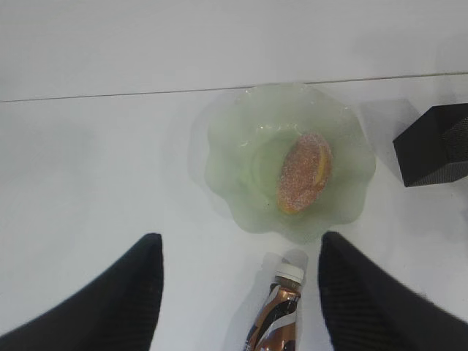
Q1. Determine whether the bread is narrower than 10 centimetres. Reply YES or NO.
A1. YES

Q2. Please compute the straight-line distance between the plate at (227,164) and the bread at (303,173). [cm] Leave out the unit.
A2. 10.4

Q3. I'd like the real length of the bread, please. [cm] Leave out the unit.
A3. 11.4

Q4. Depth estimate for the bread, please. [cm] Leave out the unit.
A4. 44.7

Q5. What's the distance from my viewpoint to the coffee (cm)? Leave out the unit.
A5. 40.8

